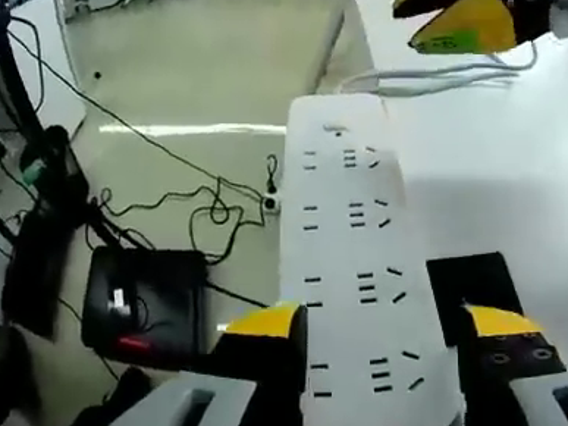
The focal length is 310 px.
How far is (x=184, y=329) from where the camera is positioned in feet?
2.700

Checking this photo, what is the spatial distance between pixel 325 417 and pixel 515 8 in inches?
7.48

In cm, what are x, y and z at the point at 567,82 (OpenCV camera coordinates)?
(41.2, -18.6, 28.2)

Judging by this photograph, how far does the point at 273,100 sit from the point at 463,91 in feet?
4.265

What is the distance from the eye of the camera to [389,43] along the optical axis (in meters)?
0.308

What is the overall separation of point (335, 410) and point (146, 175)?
4.180 feet

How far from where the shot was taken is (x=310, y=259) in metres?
0.153

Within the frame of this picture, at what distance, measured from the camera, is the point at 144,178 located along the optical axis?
120.4 centimetres

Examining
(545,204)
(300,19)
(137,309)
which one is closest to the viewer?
(545,204)

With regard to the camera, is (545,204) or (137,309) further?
(137,309)

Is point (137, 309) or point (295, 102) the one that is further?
point (137, 309)

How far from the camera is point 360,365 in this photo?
0.119m

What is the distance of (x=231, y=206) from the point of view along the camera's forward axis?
110.9cm

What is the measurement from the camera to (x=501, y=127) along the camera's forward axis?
0.717ft

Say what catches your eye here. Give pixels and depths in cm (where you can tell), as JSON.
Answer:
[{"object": "white cable", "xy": [443, 78]}, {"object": "black box", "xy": [143, 306], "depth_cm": 85.4}]

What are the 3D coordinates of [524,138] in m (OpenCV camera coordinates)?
(0.214, -0.063, 0.209)

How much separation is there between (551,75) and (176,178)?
122.3 centimetres

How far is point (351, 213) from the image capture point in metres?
0.163
